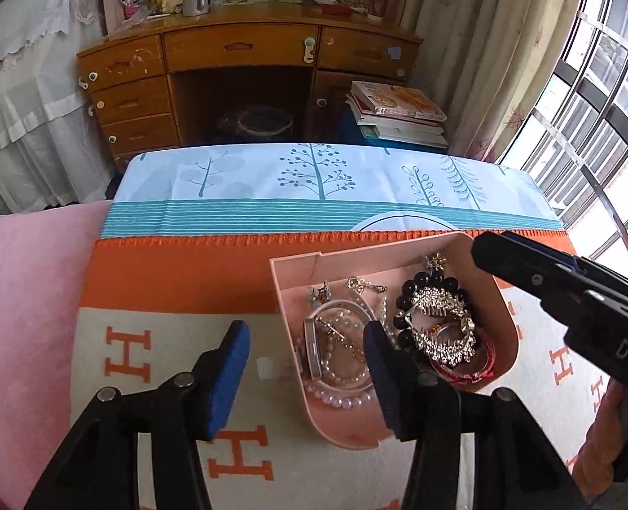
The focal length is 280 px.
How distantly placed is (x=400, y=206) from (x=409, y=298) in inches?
4.78

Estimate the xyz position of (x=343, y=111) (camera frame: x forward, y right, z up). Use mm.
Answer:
(825, 99, 476)

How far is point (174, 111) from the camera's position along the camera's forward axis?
808 millimetres

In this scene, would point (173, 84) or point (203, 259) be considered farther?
point (173, 84)

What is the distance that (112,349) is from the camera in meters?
0.17

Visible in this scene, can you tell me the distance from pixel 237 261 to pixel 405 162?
0.25m

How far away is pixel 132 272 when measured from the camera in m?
0.21

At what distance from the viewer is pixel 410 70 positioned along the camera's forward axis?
0.77 metres

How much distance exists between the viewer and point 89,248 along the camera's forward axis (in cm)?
34.3

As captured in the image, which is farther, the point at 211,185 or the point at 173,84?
the point at 173,84

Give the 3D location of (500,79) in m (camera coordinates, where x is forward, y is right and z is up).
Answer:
(0.419, 0.427, 0.394)

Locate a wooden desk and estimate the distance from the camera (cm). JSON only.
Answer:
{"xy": [243, 55], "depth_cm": 68.0}

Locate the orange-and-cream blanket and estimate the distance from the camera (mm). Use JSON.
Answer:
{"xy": [171, 284], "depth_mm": 212}

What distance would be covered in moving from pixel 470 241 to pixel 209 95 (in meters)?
1.20

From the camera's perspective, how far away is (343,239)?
256 millimetres

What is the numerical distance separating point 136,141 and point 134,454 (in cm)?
116.8

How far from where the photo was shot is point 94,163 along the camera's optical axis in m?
0.88

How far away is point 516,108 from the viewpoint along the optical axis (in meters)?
0.43

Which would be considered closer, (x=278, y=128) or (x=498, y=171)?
(x=498, y=171)

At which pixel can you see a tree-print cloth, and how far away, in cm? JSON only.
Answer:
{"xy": [315, 180], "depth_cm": 29.5}

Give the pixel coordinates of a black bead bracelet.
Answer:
(427,284)

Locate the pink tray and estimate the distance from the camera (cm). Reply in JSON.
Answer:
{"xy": [506, 329], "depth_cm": 18.2}

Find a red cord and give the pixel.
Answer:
[463, 378]
